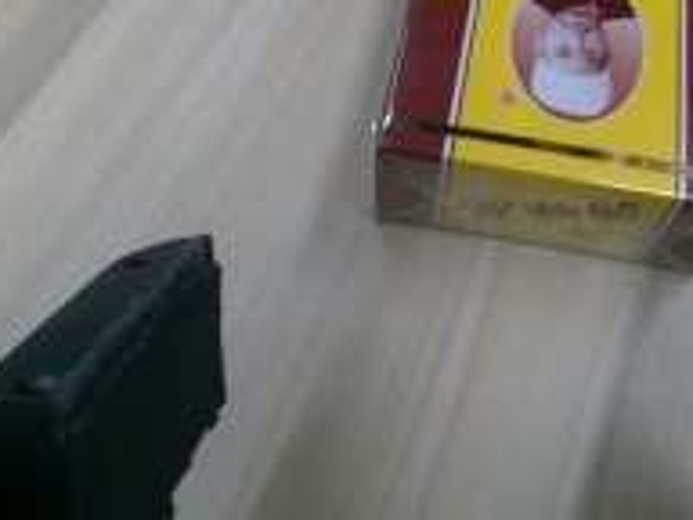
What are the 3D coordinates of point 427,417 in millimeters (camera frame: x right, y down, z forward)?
(13, 25, 127)

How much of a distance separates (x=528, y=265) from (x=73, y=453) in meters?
0.091

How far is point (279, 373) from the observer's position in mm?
131

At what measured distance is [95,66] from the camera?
158mm

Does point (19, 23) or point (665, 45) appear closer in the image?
point (665, 45)

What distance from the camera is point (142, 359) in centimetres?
7.6

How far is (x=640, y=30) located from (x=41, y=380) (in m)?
0.103

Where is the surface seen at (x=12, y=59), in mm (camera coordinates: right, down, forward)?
(-64, -39, 159)

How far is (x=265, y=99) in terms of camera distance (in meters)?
0.154

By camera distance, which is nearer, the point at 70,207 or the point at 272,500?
the point at 272,500

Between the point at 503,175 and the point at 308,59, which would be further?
the point at 308,59

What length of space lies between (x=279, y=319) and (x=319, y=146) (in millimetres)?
35

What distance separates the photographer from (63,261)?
141 mm

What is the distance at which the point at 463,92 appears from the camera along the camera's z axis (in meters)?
0.120

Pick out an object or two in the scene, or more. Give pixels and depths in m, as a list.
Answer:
- box (568, 16): 0.125 m

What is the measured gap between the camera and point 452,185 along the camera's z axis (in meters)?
0.124

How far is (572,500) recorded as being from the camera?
0.120 metres

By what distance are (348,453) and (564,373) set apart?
3.8 cm
